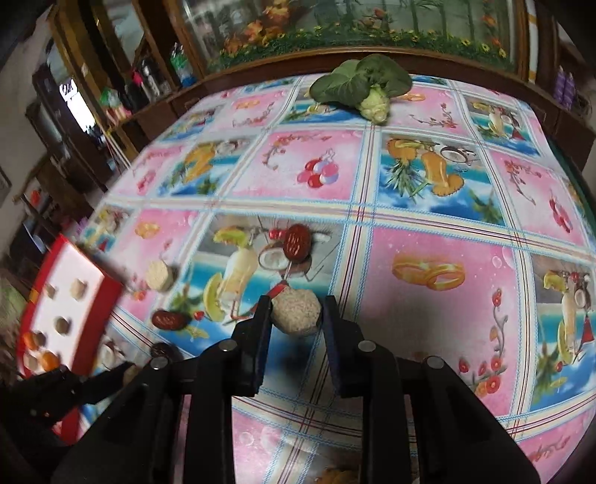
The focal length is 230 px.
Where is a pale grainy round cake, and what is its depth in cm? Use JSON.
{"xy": [297, 313], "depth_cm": 11.3}
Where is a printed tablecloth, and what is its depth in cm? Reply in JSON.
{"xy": [446, 268], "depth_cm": 13.4}
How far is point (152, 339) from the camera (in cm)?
15.4
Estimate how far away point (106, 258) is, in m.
0.233
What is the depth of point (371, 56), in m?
0.208
